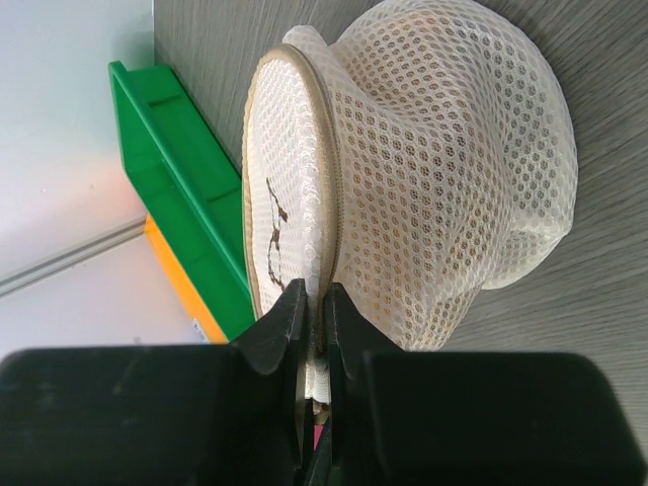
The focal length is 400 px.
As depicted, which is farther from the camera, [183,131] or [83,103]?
[83,103]

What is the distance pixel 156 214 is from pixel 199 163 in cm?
22.9

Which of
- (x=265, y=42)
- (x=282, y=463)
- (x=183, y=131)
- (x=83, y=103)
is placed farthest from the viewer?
(x=83, y=103)

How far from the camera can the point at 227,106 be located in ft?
1.263

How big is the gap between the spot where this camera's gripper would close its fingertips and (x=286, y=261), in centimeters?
2.9

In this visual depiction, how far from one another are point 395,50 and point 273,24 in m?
0.156

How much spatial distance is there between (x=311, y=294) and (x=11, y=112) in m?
0.467

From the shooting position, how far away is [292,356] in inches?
3.22

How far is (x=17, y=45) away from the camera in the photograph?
359 millimetres

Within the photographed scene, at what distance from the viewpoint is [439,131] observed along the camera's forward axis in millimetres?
146

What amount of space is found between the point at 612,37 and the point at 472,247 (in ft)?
0.289

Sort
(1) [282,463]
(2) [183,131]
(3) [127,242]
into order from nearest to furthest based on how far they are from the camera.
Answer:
(1) [282,463] → (2) [183,131] → (3) [127,242]

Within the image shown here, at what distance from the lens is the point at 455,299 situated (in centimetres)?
16.9

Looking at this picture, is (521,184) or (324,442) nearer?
(324,442)

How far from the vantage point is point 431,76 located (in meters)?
0.150

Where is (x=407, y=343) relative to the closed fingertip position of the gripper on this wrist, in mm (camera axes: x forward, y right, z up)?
(7, 35, -22)

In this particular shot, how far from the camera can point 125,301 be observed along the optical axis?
0.795m

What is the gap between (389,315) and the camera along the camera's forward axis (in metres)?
0.151

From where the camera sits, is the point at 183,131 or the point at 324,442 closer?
the point at 324,442

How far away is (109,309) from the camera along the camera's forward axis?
2.557 feet

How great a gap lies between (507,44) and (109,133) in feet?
1.758

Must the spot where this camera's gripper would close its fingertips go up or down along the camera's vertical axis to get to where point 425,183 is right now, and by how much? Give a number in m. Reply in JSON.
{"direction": "up", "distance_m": 0.040}

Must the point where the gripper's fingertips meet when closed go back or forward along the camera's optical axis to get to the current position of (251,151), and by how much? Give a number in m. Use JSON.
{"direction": "forward", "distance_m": 0.039}

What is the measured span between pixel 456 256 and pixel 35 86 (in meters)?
0.463

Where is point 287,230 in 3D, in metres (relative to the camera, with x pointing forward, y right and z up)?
(0.165, -0.016, 0.005)

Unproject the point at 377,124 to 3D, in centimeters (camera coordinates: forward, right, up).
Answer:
(14.1, 1.8, 4.2)

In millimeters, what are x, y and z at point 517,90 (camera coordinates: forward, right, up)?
(157, 77, 61)
